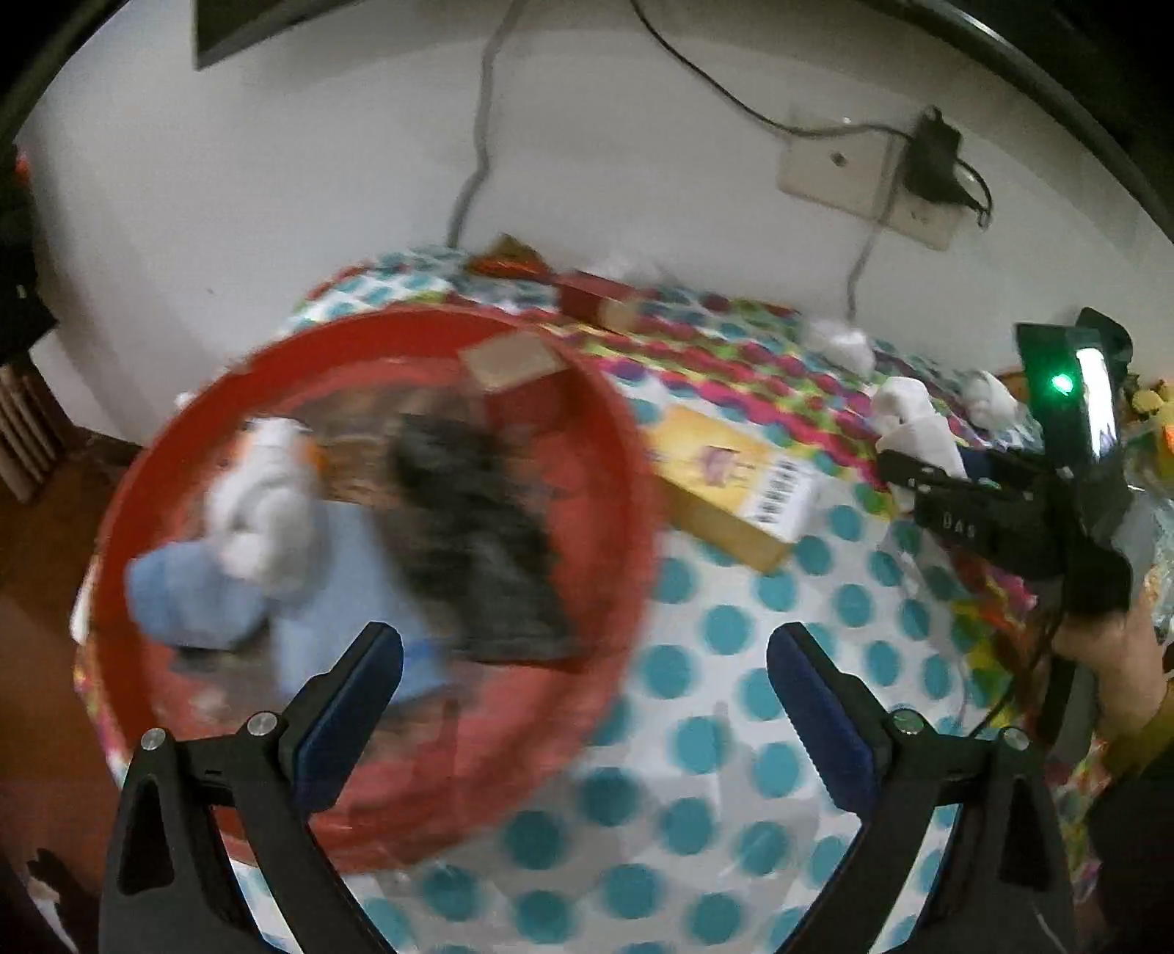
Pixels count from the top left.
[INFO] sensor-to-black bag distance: 17 centimeters
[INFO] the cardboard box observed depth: 22 centimeters
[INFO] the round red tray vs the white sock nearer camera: the white sock
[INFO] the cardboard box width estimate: 4 centimeters
